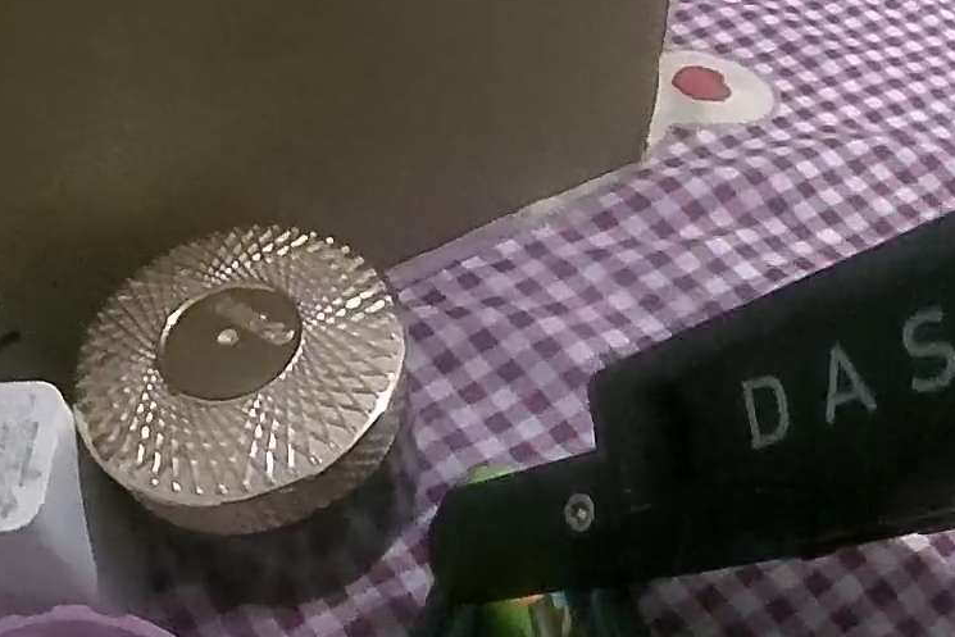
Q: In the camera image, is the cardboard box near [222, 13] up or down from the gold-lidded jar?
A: Up.
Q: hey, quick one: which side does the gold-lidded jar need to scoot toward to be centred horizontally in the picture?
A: Right.
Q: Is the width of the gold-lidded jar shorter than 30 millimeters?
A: No.
